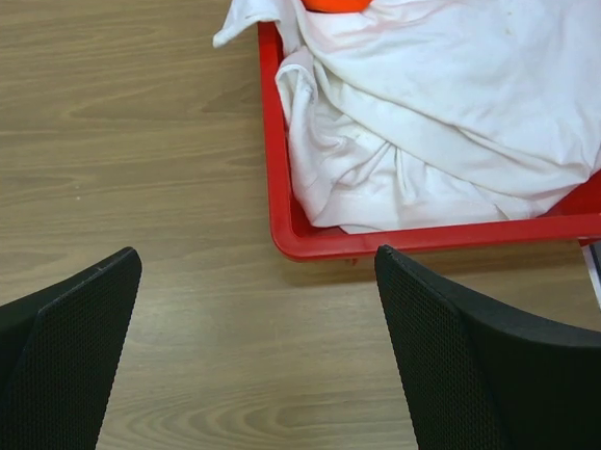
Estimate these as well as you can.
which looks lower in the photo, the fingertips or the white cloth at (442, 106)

The fingertips.

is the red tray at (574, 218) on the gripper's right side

Yes.

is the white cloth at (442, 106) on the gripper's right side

Yes.

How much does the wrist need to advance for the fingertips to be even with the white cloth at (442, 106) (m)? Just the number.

0.185

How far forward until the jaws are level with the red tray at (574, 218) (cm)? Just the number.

7.2

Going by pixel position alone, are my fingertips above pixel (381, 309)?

Yes.

